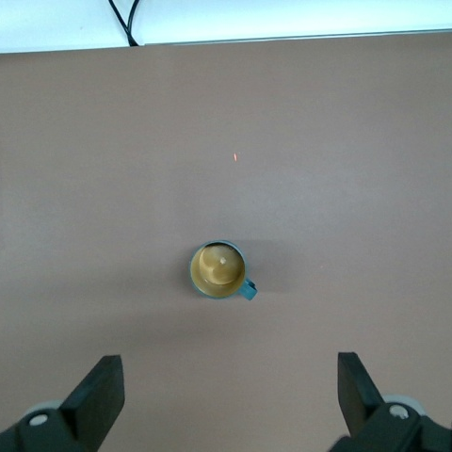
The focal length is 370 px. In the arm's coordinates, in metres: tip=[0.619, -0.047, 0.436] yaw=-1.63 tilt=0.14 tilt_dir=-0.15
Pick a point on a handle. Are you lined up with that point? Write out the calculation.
Handle: at (249, 289)
Spot straight below the gripper: (242, 273)
Offset right in the image ≈ 0.010 m
Offset up in the image ≈ -0.020 m
Image right, in the arm's axes = (cos(yaw), sin(yaw)) = (cos(-1.63), sin(-1.63)) = (-0.059, -0.998)
Image up, in the arm's axes = (-sin(yaw), cos(yaw)) = (0.998, -0.059)
Move = offset right · image right + offset up · image up = 0.010 · (-0.059, -0.998) + (-0.020) · (0.998, -0.059) = (-0.021, -0.009) m
Goal = tip + move = (0.619, -0.047) + (-0.021, -0.009) = (0.598, -0.056) m
Distance to move = √((-0.021)² + (-0.009)²) = 0.023 m
Lined up (within 0.02 m)? 0.023 ≥ 0.02, so no
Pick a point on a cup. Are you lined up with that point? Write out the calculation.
Cup: at (217, 264)
Spot straight below the gripper: (242, 273)
Offset right in the image ≈ -0.041 m
Offset up in the image ≈ 0.012 m
Image right, in the arm's axes = (cos(yaw), sin(yaw)) = (cos(-1.63), sin(-1.63)) = (-0.059, -0.998)
Image up, in the arm's axes = (-sin(yaw), cos(yaw)) = (0.998, -0.059)
Move = offset right · image right + offset up · image up = -0.041 · (-0.059, -0.998) + 0.012 · (0.998, -0.059) = (0.014, 0.040) m
Goal = tip + move = (0.619, -0.047) + (0.014, 0.040) = (0.633, -0.007) m
Distance to move = √(0.014² + 0.040²) = 0.042 m
Lined up (within 0.02 m)? 0.042 ≥ 0.02, so no
